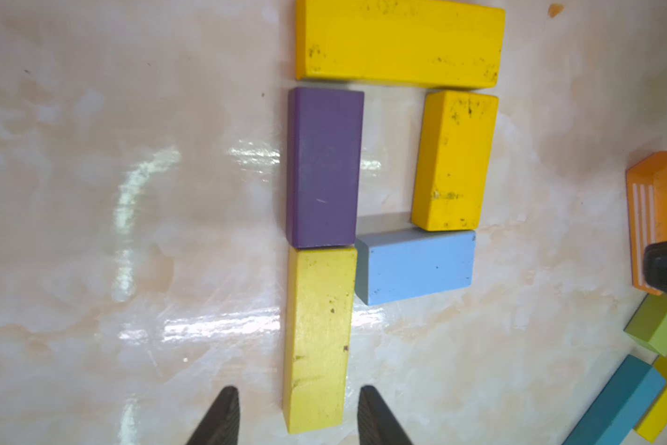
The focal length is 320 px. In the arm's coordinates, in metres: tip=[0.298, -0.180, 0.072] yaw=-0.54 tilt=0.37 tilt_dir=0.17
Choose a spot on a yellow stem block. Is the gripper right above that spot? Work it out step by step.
Yellow stem block: at (316, 336)
Where the gripper would land: (266, 306)
Gap right in the picture ~ 0.021 m
Gap up in the picture ~ -0.010 m
Picture right, in the arm's axes = (cos(yaw), sin(yaw)) = (cos(-0.54), sin(-0.54)) = (0.858, -0.514)
Picture up, in the arm's axes = (-sin(yaw), cos(yaw)) = (0.514, 0.858)
Move = gap right * picture right + gap up * picture up = 0.021 * (0.858, -0.514) + (-0.010) * (0.514, 0.858) = (0.013, -0.019) m
Goal = tip + move = (0.298, -0.180) + (0.013, -0.019) = (0.311, -0.199) m
Distance to move = sqrt(0.013**2 + (-0.019)**2) = 0.023 m
Lined up (within 0.02 m)? 0.023 >= 0.02, so no
